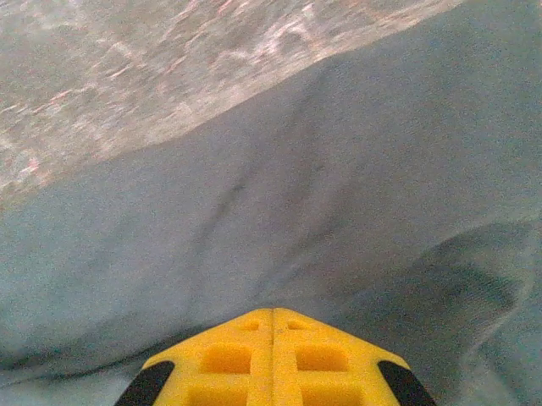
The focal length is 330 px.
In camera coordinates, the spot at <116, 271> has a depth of 147 millimetres.
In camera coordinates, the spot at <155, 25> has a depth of 126 millimetres.
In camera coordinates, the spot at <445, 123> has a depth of 113 millimetres.
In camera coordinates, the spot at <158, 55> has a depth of 128 millimetres.
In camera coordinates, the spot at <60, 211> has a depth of 149 millimetres.
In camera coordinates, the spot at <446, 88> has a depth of 110 millimetres.
